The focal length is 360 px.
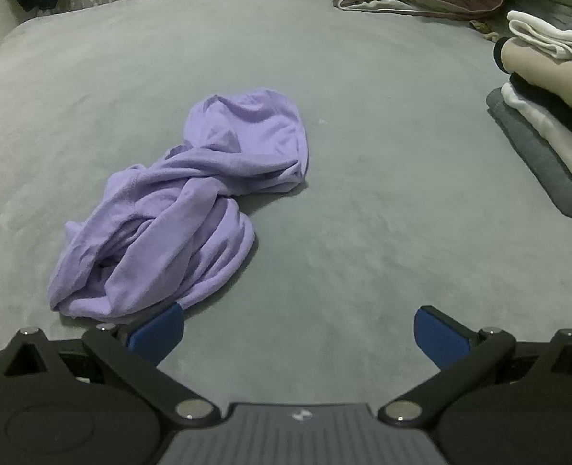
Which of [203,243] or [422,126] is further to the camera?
[422,126]

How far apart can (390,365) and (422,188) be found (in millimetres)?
167

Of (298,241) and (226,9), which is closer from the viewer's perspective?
(298,241)

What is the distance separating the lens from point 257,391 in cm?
19.1

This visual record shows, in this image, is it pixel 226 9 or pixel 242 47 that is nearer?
pixel 242 47

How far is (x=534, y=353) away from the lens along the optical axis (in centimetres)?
7.4

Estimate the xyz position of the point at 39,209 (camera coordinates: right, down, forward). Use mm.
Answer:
(-252, -21, 299)

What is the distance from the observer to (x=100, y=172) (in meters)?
0.333

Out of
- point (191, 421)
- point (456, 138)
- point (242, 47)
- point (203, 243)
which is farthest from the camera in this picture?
point (242, 47)

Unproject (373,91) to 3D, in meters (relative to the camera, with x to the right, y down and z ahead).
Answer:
(0.111, -0.179, 0.418)

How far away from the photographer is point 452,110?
386mm

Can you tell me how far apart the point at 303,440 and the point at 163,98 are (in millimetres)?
469

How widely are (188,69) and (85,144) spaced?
21.2 cm

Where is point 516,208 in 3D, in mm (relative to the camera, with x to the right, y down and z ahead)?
(210, -20, 276)

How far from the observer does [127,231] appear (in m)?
0.211

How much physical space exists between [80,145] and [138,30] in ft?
1.677

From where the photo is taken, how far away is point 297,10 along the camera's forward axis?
2.359ft

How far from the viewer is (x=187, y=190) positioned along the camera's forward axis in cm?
23.3

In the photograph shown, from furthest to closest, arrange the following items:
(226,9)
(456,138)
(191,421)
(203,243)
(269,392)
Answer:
(226,9) → (456,138) → (203,243) → (269,392) → (191,421)

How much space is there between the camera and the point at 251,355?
0.206 meters

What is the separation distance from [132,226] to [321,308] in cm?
13.2

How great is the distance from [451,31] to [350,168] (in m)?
0.562

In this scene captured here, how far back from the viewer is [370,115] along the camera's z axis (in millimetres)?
379
